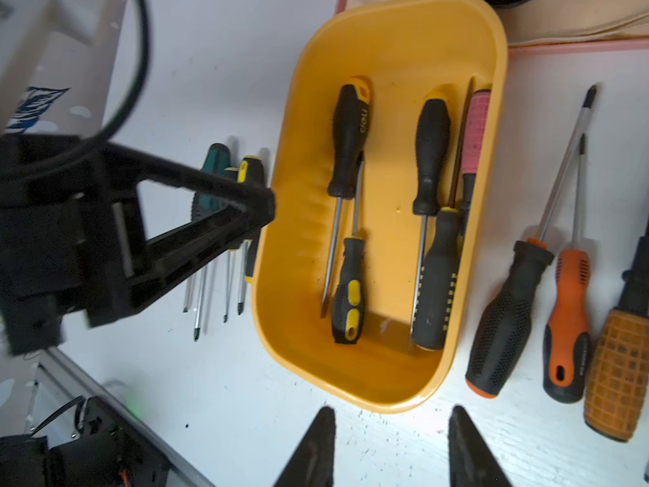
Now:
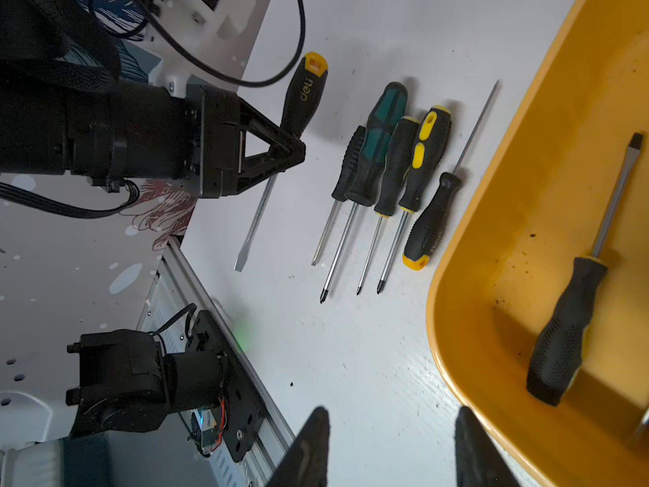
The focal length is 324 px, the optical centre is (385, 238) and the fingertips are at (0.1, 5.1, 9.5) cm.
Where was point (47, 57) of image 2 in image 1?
out of view
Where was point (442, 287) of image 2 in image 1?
[261, 292]
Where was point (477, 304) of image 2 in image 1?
[306, 297]
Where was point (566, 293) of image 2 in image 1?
[343, 265]
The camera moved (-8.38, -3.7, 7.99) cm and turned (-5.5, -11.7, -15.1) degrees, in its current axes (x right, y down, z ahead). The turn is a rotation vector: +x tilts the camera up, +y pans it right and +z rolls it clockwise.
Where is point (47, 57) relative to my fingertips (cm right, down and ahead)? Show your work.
In image 1: out of view, so can't triangulate
Depth by eye ≈ 14.1 cm
Right of the camera ≈ -14.8 cm
Down from the camera ≈ -7.4 cm
From the fingertips = (right, down, depth) - fingertips = (-14.8, -7.4, 14.1) - (0.1, 5.1, 9.5) = (-14.9, -12.5, 4.6) cm
Between the fingers? no
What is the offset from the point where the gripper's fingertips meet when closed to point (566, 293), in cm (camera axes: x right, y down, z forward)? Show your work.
In image 1: (343, 265)
Lens distortion: small
Corrected for the turn = (343, 265) rotated by (5.5, 11.7, 15.1) degrees = (407, 231)
Disparity in x = 407 - 566 = -159 px
Pixels from centre = 407 - 385 = 22 px
Depth = (focal length * move right - pixels from centre * move ahead) / disparity = (324 * (-8.38) - 22 * 7.99) / (-159) = (-2715.12 - 175.78) / (-159) = -2890.9 / (-159) = 18.2 cm
Right of the camera ≈ 10.2 cm
Down from the camera ≈ 2.9 cm
From the fingertips = (right, down, depth) - fingertips = (10.2, 2.9, 18.2) - (0.1, 5.1, 9.5) = (10.1, -2.2, 8.7) cm
Between the fingers? no
